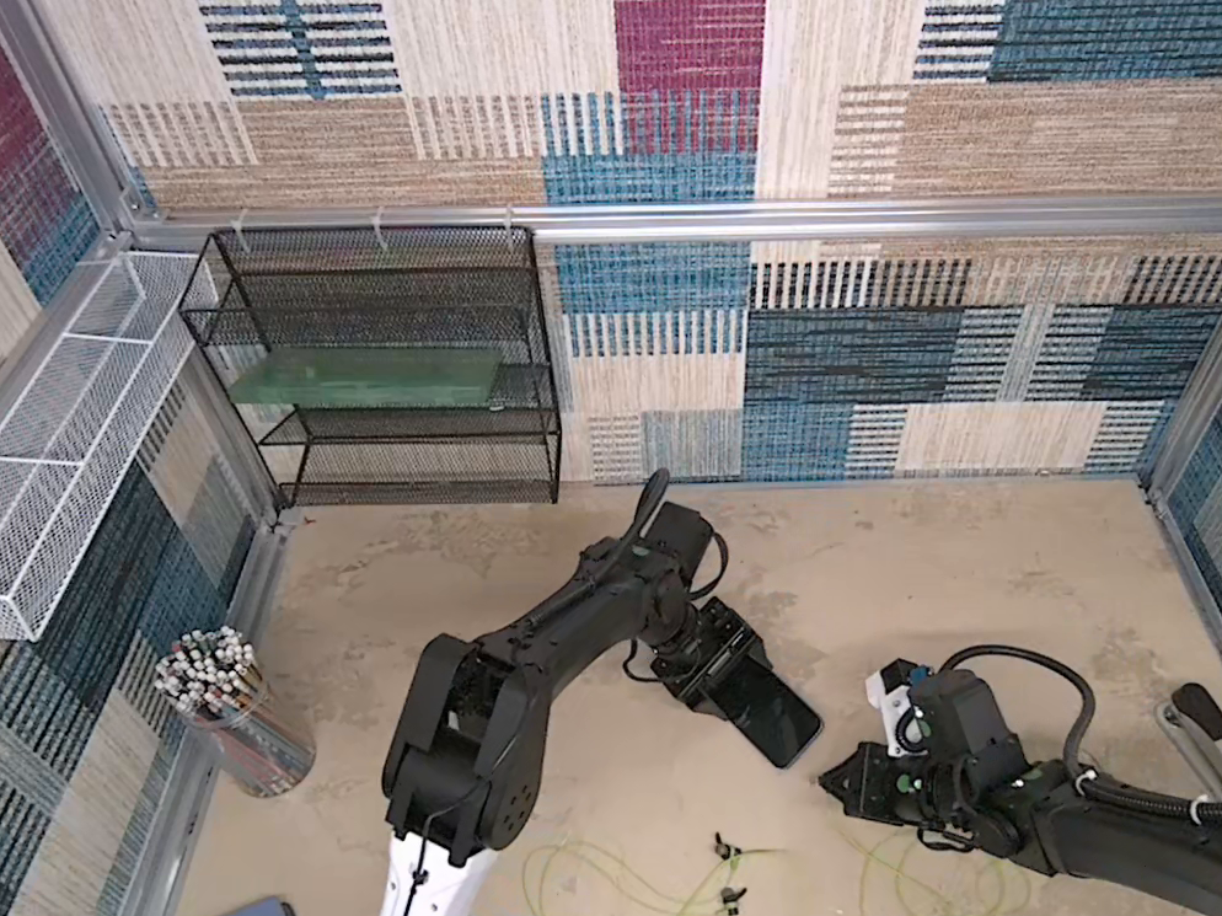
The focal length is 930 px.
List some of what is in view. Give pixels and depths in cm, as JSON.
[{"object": "green board on shelf", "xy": [300, 376], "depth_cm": 99.6}, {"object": "cup of coloured pencils", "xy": [262, 746], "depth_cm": 91.2}, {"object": "black wire mesh shelf", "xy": [353, 357], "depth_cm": 108.5}, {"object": "black handled tool", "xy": [1190, 713], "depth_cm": 96.1}]
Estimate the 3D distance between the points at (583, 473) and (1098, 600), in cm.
66.7
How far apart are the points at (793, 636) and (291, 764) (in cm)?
56.4
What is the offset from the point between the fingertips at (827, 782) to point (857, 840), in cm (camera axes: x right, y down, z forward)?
3.1, 6.0, 1.0
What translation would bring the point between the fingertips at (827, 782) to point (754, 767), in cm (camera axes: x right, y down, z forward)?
-6.7, 0.0, 7.3
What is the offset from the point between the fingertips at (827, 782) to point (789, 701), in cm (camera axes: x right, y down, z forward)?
-3.0, -7.2, 6.3
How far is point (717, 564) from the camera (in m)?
0.92
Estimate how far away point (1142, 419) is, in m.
1.21
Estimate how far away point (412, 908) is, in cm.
63.0
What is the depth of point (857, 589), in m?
1.13
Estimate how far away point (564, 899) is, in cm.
89.3
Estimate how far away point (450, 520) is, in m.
1.21
